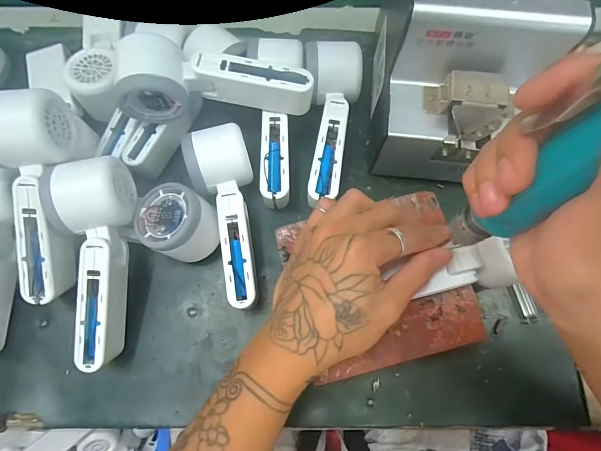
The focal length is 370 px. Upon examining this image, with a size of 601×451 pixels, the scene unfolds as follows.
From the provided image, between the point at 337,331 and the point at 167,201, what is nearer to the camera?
the point at 337,331

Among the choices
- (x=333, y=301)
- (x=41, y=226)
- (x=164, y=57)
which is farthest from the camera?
(x=164, y=57)

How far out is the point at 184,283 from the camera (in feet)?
1.114

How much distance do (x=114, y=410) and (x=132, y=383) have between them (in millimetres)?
22

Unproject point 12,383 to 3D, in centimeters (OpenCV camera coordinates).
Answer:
(-24.3, 13.3, 31.1)

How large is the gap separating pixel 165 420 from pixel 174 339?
0.064 meters

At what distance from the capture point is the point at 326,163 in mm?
342

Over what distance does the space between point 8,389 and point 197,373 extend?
0.516 ft

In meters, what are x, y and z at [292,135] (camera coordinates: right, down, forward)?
(-0.008, -0.092, 0.379)

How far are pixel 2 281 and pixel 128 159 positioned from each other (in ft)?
0.484

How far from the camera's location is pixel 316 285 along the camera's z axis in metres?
0.238

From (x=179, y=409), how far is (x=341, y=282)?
188 millimetres

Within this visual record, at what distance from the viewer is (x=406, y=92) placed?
1.012ft

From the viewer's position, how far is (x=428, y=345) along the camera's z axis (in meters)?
0.287

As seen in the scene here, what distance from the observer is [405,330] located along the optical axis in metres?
0.291

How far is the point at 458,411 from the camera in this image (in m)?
0.312

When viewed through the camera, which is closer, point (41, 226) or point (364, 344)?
point (364, 344)

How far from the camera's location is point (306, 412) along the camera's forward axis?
1.035 ft

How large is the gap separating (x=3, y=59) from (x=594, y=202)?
535mm

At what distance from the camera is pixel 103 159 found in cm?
28.7

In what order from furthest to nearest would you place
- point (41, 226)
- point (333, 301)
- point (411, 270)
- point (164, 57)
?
point (164, 57), point (41, 226), point (411, 270), point (333, 301)

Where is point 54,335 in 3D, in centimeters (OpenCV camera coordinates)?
(-22.0, 9.8, 32.9)

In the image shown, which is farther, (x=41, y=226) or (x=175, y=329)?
(x=175, y=329)
